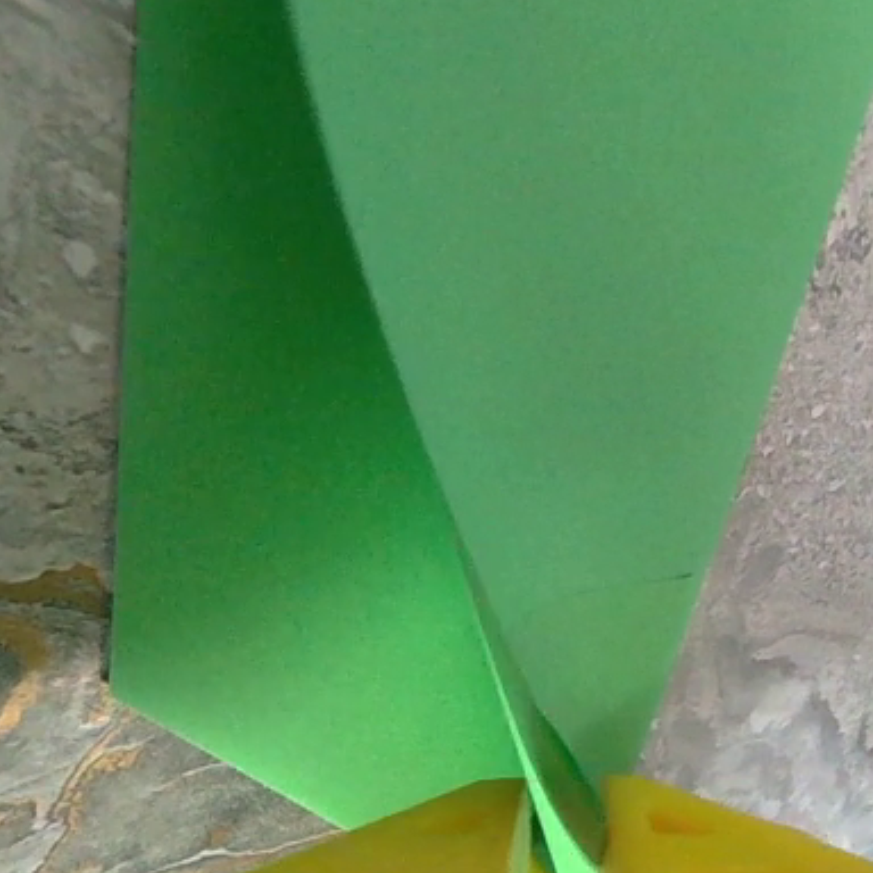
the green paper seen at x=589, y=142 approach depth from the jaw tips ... 32mm
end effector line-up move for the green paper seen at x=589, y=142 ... Right 3mm / up 64mm
